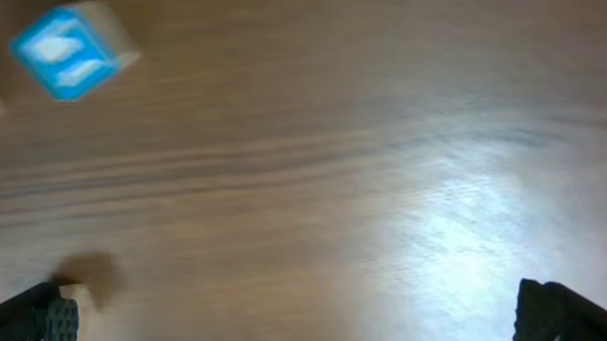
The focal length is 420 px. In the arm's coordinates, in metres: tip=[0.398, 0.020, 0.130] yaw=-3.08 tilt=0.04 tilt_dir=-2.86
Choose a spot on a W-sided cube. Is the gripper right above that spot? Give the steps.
W-sided cube: pixel (76, 50)
Where the gripper would land: (264, 113)
Offset right in the picture: about -0.078 m
Offset up in the picture: about 0.039 m
Picture right, in the arm's axes = (cos(yaw), sin(yaw)) = (cos(-3.08), sin(-3.08)) = (-0.998, -0.062)
Picture up, in the arm's axes = (-sin(yaw), cos(yaw)) = (0.062, -0.998)
Move = offset right * picture right + offset up * picture up = -0.078 * (-0.998, -0.062) + 0.039 * (0.062, -0.998) = (0.080, -0.034) m
Goal = tip + move = (0.398, 0.020) + (0.080, -0.034) = (0.478, -0.014) m
Distance to move = sqrt(0.080^2 + (-0.034)^2) = 0.087 m
Lined up (within 0.02 m)? 0.087 >= 0.02, so no
